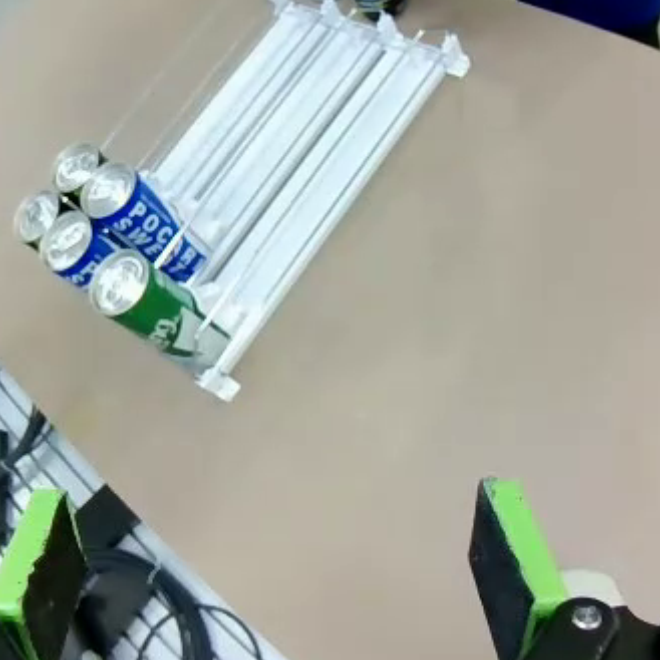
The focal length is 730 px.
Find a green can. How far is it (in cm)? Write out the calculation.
Location: (133, 291)
Edge pixels: (143, 337), (177, 283)
Size in the image = √((177 − 143)² + (337 − 283)²) = 64 px
Physical size ≈ 4.8 cm
Depth = focal length × physical size ÷ size in the image = 730 × 4.8 ÷ 64 = 54.8 cm
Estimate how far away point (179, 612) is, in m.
0.685
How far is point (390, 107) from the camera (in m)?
0.656
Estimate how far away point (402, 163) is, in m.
0.634
